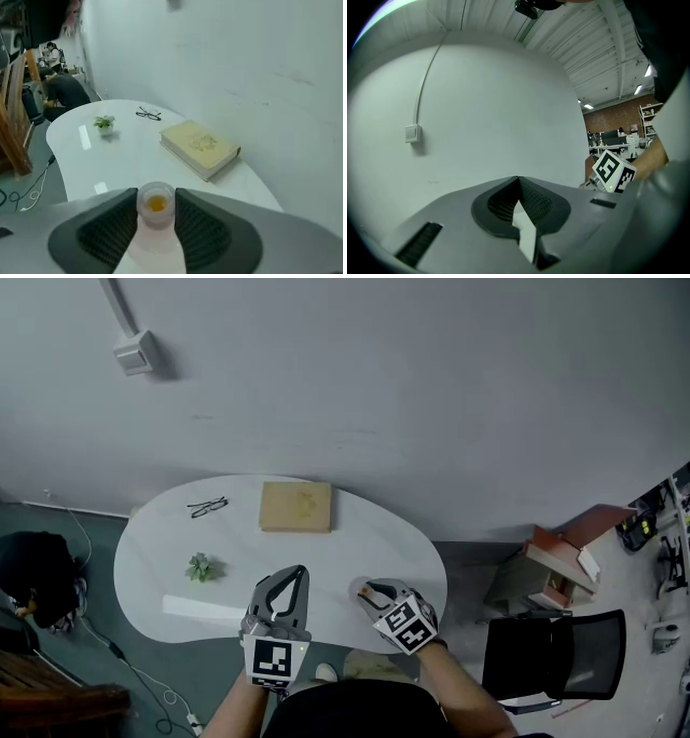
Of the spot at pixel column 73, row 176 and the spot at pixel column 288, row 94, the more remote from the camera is the spot at pixel column 73, row 176.
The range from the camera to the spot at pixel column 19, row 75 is 143.0 cm.
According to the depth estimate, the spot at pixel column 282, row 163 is 39.3 cm from the camera.
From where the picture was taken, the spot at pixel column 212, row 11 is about 37.4 cm away.
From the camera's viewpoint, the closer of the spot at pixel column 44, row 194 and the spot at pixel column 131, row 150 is the spot at pixel column 131, row 150.
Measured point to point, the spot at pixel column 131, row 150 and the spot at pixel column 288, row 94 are 50.6 cm apart.
